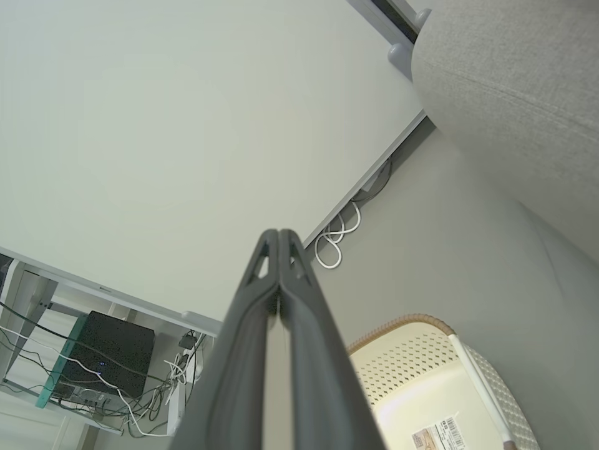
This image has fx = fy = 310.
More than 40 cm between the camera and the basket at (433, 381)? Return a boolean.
true
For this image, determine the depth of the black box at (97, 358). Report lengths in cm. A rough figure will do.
Maybe 178 cm.
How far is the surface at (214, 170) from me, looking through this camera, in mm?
Approximately 729 mm.
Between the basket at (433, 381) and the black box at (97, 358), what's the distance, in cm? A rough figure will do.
It's about 203 cm.
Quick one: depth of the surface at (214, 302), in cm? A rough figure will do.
About 99 cm.
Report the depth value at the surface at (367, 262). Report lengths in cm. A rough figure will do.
I'd say 77 cm.
